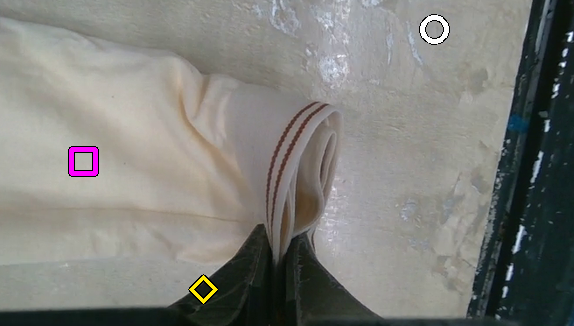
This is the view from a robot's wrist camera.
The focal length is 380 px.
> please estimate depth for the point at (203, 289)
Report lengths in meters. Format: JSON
{"value_m": 0.086}
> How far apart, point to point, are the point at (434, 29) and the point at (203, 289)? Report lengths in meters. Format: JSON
{"value_m": 0.160}
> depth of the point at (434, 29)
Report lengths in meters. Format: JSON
{"value_m": 0.179}
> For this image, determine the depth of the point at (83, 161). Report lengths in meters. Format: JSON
{"value_m": 0.157}
